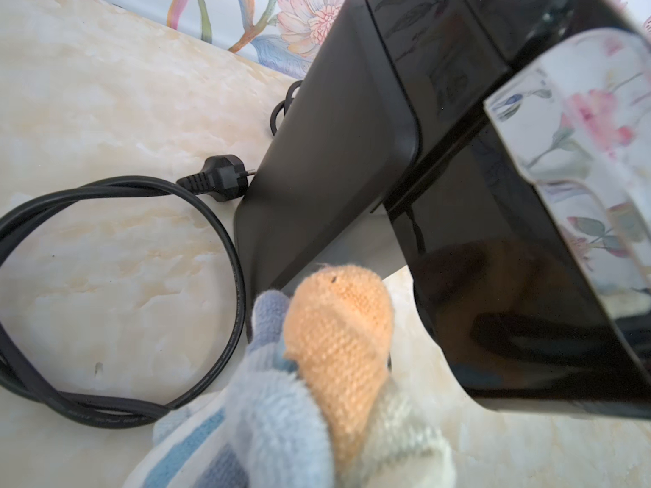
closer: the point at x=643, y=318 or the point at x=224, y=129	the point at x=643, y=318
Euclidean the point at x=629, y=403–the point at x=354, y=51	13.5 cm
range the point at x=643, y=318 to the point at x=637, y=8	64.7 cm
depth to the point at x=354, y=51	11.5 cm
the point at x=629, y=403 z-depth	6.9 cm
estimated depth of the point at x=637, y=8	41.6 cm
